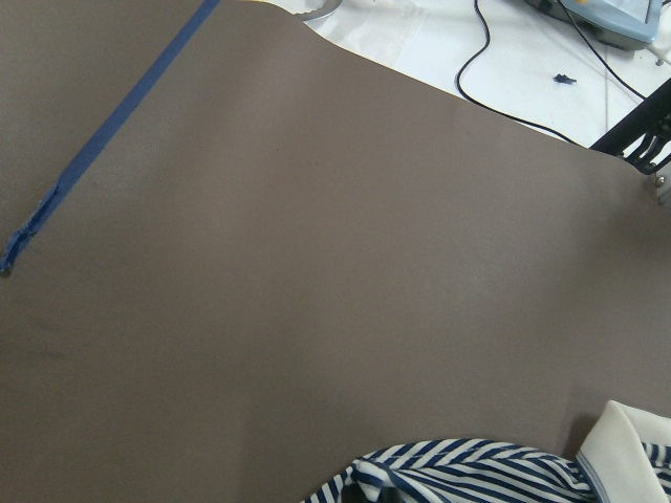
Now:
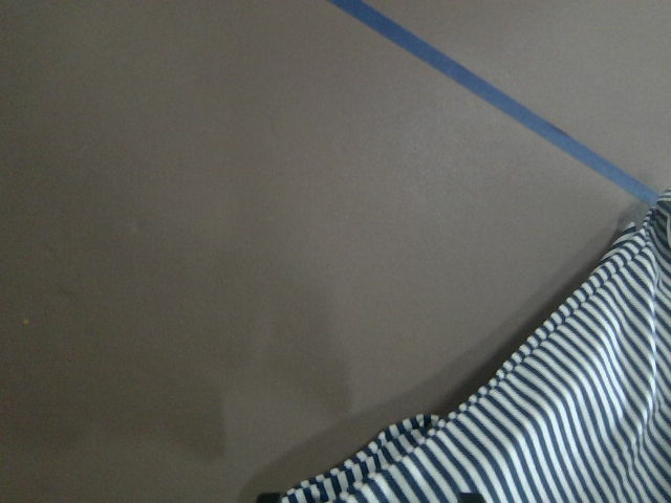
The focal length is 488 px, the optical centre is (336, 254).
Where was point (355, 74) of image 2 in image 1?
out of view
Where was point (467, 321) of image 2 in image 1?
out of view
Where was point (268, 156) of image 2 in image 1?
out of view
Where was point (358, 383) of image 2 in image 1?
out of view
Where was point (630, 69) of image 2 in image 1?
out of view
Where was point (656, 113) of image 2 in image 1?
out of view
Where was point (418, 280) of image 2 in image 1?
out of view
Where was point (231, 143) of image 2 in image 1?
out of view
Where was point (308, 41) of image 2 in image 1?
out of view
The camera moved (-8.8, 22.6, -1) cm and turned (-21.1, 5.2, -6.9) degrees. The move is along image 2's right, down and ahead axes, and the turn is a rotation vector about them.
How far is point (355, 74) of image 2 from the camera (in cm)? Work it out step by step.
Match in image 1: out of view, so can't triangulate
Depth by eye ≈ 22.4 cm
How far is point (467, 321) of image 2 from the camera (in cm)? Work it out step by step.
Match in image 1: out of view, so can't triangulate
Depth by eye ≈ 23.7 cm
